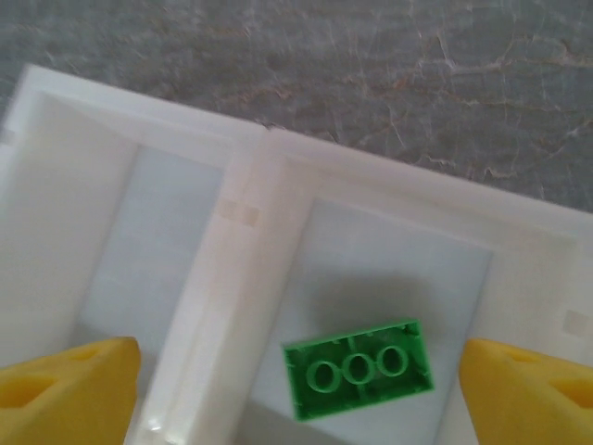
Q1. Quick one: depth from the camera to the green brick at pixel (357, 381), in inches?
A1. About 6.6 in

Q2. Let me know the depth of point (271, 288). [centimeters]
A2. About 17.8 cm

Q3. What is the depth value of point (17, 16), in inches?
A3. About 10.7 in

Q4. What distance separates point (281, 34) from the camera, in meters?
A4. About 0.230 m

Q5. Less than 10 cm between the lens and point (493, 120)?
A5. No

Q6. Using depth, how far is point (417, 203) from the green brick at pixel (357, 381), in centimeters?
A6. About 8.9 cm

